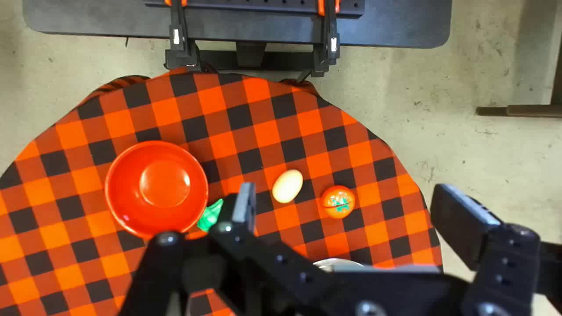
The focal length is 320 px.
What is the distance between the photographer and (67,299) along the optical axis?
60.3 cm

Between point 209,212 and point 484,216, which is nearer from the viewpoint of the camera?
point 484,216

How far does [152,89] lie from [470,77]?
4.468 feet

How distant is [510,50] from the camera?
1.399 metres

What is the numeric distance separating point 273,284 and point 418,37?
494 mm

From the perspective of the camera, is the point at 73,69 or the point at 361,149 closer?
the point at 361,149

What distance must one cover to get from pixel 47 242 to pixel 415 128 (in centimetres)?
133.8

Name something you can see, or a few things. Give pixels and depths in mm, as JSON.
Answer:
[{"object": "red bowl", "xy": [156, 187], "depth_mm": 575}, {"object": "egg", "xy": [287, 187], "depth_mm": 566}]

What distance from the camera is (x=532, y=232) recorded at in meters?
0.115

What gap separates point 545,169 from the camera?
1.488 m

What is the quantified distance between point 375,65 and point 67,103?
48.43 inches

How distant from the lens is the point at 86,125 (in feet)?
1.842

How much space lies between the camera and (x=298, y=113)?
1.939ft

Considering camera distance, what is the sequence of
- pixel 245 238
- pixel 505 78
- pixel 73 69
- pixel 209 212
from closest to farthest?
1. pixel 245 238
2. pixel 209 212
3. pixel 73 69
4. pixel 505 78

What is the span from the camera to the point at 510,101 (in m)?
1.432

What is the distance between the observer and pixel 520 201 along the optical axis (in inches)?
59.01

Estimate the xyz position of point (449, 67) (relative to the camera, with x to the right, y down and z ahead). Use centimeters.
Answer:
(72.4, -39.2, 138.4)

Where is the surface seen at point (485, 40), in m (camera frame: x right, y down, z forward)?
(0.877, -0.506, 1.381)
